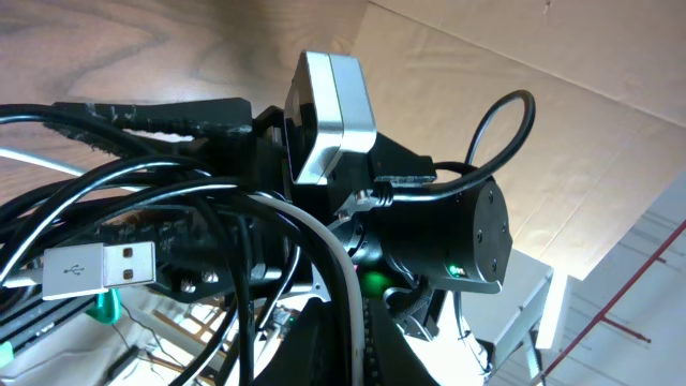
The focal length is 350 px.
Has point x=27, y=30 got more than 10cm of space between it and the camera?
Yes.
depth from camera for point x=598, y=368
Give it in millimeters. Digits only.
2897
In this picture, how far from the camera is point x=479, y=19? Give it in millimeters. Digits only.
753
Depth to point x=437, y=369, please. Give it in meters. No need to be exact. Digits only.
0.35
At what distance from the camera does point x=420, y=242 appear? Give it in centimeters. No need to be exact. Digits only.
19
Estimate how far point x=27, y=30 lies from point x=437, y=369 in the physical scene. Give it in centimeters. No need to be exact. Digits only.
42
